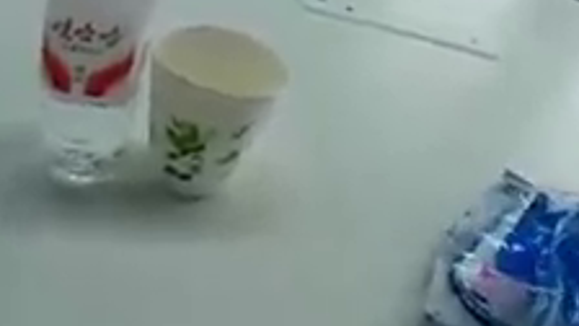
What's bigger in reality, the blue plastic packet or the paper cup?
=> blue plastic packet
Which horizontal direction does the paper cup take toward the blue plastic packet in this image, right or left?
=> right
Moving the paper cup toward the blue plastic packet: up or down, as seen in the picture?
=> down
